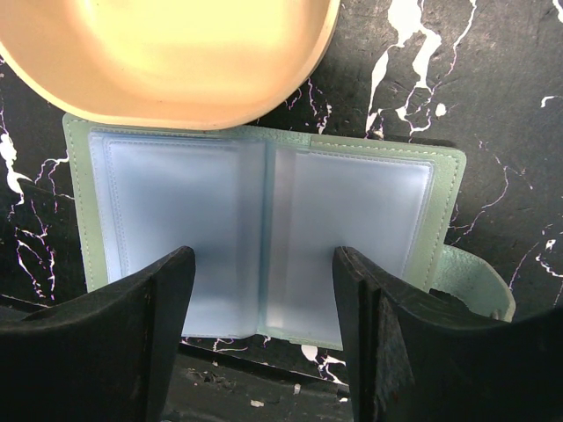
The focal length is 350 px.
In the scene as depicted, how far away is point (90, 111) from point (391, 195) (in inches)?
4.35

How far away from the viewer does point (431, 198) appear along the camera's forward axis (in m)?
0.138

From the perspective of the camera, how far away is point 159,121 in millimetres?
99

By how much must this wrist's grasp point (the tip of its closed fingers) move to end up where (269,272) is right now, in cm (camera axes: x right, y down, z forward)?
(0.2, 1.1, 1.2)

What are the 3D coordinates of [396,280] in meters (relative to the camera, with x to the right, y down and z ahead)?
(0.034, 0.020, 0.102)

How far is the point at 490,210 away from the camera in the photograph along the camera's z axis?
139 mm

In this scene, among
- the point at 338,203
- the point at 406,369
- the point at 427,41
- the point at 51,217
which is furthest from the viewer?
the point at 51,217

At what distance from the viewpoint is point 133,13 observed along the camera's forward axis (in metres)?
0.125

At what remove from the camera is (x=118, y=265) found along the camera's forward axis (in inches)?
6.31

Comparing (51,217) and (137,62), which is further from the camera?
(51,217)

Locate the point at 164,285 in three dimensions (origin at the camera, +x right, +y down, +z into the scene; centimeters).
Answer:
(-3.7, 2.2, 10.8)

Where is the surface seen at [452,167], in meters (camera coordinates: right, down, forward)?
(0.066, -0.018, 0.134)

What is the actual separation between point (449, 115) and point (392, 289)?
74 mm

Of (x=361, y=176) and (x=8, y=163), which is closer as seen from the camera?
(x=361, y=176)

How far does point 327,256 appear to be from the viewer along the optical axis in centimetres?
15.4

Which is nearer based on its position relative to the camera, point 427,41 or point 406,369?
point 406,369

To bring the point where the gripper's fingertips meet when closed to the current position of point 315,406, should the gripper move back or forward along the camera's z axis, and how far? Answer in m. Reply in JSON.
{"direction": "forward", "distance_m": 0.049}

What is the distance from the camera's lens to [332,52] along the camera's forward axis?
126 mm

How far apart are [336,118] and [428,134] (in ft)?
0.117

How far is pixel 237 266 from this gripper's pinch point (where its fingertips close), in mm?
16

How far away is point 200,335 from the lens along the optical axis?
0.173 meters

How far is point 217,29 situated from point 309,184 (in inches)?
2.65

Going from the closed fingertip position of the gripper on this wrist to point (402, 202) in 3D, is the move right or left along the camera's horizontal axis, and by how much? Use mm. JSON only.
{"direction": "right", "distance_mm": 57}

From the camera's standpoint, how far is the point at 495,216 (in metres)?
0.139

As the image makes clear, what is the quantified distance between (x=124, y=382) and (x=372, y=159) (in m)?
0.110

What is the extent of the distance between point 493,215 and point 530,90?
0.158 ft

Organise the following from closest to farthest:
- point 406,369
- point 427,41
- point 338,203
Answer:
point 406,369 < point 427,41 < point 338,203
